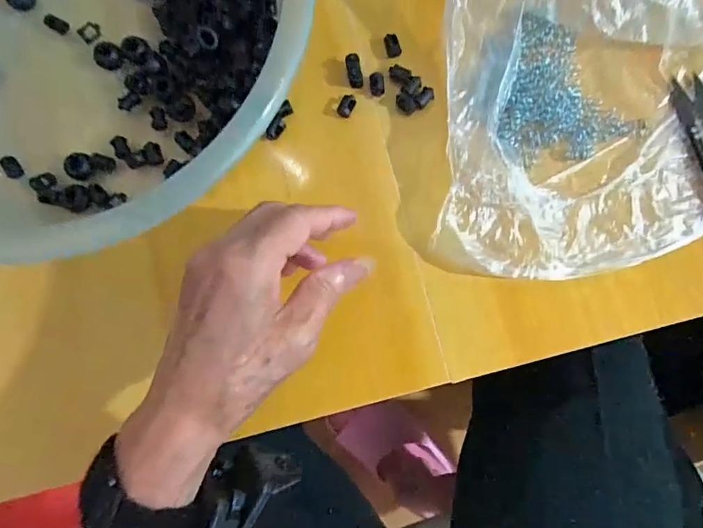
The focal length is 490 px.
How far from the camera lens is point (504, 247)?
0.973 ft

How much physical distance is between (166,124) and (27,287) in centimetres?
13.5

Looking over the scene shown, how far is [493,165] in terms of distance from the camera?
0.966 ft

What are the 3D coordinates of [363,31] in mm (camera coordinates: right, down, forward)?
(9, -160, 340)

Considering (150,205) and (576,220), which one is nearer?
(150,205)

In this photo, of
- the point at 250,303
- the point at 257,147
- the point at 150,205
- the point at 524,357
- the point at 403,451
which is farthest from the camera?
the point at 403,451

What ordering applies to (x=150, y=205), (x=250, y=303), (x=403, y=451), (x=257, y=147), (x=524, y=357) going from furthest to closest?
(x=403, y=451)
(x=257, y=147)
(x=524, y=357)
(x=150, y=205)
(x=250, y=303)

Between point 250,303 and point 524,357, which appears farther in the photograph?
point 524,357

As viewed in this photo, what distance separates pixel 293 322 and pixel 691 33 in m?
0.312

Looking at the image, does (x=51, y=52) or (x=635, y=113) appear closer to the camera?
(x=635, y=113)

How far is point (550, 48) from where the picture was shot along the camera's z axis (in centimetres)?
31.5

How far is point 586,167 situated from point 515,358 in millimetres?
131

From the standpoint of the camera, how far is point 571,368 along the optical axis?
0.361m

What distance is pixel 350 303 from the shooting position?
0.308m

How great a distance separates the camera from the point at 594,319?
11.54 inches

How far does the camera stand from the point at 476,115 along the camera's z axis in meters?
0.296

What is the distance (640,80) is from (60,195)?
0.380m

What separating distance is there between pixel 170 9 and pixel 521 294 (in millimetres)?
299

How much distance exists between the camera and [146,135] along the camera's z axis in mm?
337

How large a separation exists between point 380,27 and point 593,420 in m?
0.318

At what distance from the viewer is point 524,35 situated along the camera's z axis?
316 millimetres

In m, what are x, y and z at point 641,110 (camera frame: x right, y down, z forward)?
(0.189, -0.100, 0.306)

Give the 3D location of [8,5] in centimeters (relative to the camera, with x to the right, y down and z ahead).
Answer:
(-23.5, -17.8, 35.9)
